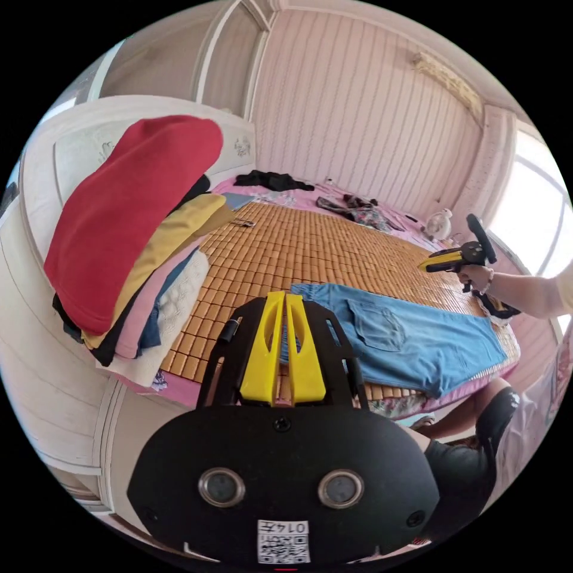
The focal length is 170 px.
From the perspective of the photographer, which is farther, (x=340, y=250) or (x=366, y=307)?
(x=340, y=250)

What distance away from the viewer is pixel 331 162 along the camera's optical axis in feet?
4.492

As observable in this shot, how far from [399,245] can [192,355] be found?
94.2 cm

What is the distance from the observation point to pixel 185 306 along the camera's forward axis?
0.883 ft

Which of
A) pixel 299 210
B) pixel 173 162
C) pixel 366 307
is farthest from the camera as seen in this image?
pixel 299 210

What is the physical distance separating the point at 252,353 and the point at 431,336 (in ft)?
1.573

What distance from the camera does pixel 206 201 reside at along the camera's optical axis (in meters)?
0.222

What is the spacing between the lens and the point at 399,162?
121.7 cm

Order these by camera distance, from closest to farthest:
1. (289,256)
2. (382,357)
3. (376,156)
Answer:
(382,357) < (289,256) < (376,156)

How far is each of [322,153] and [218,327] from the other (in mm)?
1835

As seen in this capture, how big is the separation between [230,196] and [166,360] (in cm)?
81.5

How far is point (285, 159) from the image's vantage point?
139.1 cm

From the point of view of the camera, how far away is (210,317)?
0.968 ft

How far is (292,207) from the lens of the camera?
792 mm

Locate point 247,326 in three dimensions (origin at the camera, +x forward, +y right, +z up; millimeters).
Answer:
(90, -22, -19)

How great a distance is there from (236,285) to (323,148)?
5.694 feet

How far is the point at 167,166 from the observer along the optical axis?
0.405 ft

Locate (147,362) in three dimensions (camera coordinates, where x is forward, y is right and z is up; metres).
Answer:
(0.195, -0.221, -0.111)

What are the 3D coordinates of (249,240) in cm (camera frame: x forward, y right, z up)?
(49.7, -12.0, 15.8)

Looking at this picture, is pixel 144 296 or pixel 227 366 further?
pixel 144 296

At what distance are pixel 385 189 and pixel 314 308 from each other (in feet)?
6.862

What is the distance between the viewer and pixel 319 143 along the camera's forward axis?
1244 millimetres

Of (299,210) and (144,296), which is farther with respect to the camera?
(299,210)
